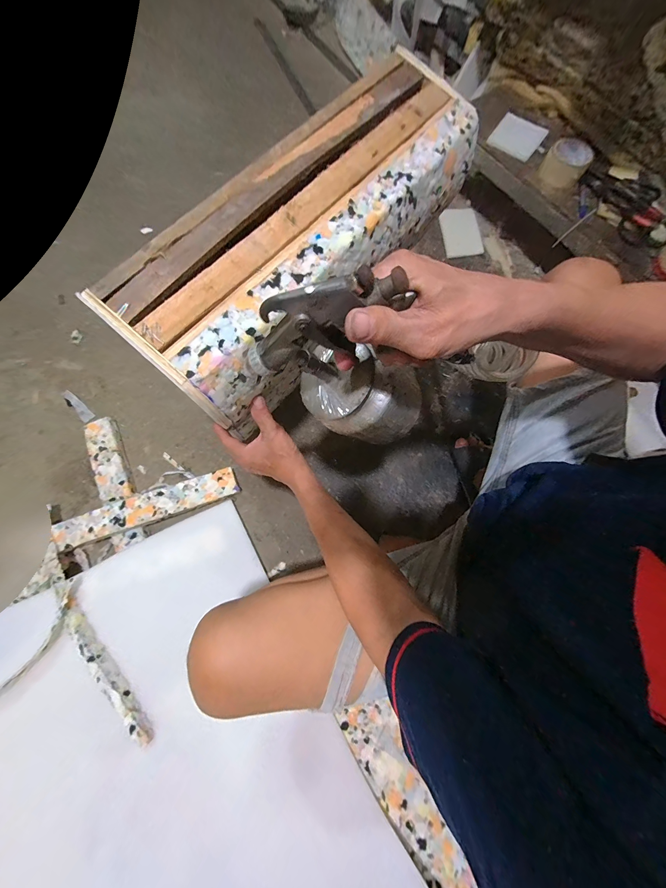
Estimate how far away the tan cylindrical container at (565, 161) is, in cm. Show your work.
Opposite edges: (580, 140), (548, 189)
Physical span ≈ 14.0 cm
Apparent span = √((580 − 548)² + (189 − 140)²) = 59 px
Focal length ≈ 300 px
Depth = focal length × physical span ÷ apparent span = 300 × 14.0 ÷ 59 = 71.2 cm
